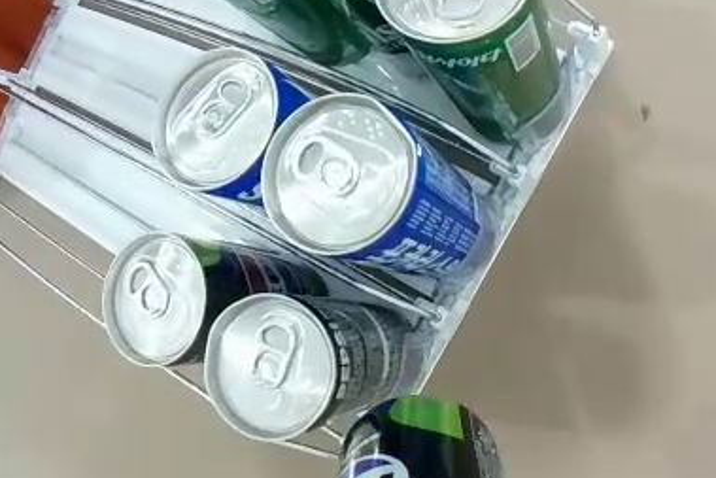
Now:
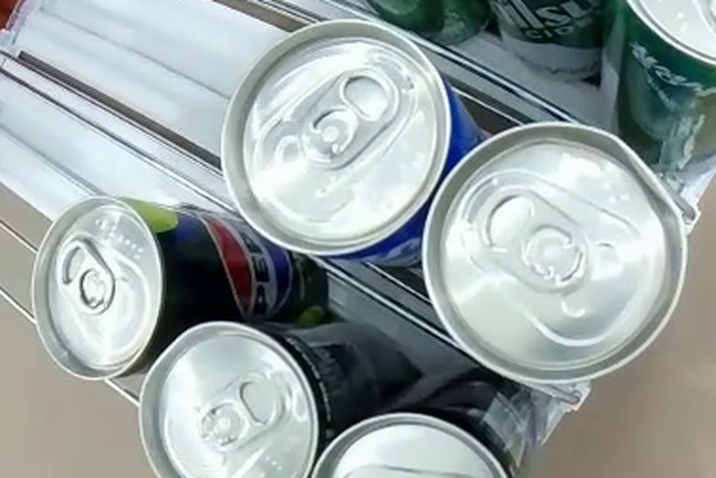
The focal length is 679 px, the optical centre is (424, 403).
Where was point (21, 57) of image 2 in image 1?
[37, 90]
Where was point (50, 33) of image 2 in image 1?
[57, 69]
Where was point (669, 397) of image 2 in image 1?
[533, 326]
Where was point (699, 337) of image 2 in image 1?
[555, 275]
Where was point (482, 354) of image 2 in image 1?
[298, 241]
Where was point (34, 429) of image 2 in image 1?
[44, 389]
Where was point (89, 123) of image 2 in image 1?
[90, 141]
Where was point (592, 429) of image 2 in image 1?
[471, 356]
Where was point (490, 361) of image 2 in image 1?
[303, 245]
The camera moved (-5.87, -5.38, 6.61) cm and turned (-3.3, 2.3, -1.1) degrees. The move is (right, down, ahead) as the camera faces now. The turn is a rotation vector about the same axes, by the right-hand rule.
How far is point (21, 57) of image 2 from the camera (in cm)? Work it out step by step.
In image 1: (37, 90)
Lens distortion: too large to triangulate
Estimated depth ≈ 30.3 cm
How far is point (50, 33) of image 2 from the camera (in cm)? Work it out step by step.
In image 1: (57, 69)
Lens distortion: too large to triangulate
Estimated depth ≈ 29.7 cm
